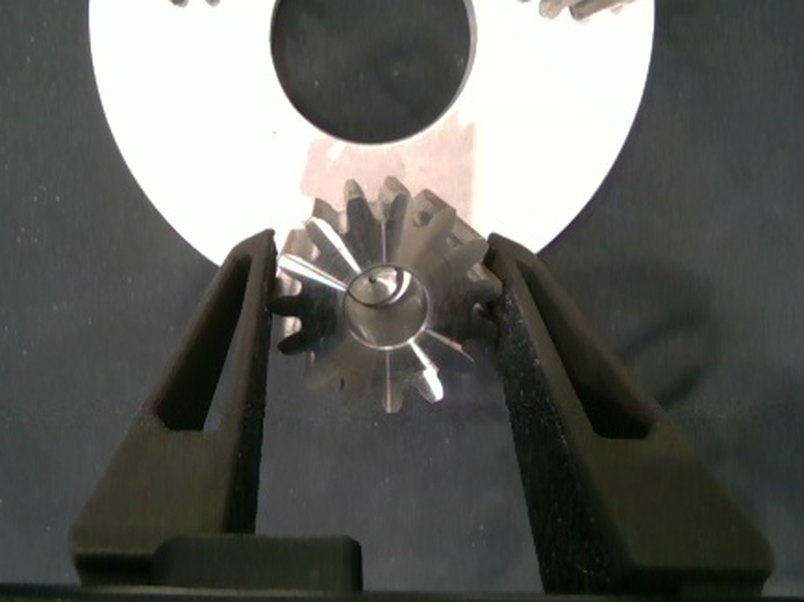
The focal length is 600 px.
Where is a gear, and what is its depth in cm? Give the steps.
Position in the image: (388, 288)
Endpoints: (341, 391), (428, 191)
Size in pixels = √((428 − 341)² + (391 − 191)²) = 218 px
Actual size ≈ 4.3 cm
Depth = focal length × actual size ÷ size in pixels = 600 × 4.3 ÷ 218 = 11.8 cm
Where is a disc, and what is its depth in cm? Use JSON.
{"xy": [230, 162], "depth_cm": 15.3}
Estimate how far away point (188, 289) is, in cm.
16.7
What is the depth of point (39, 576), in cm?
18.6
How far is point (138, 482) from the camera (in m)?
0.070
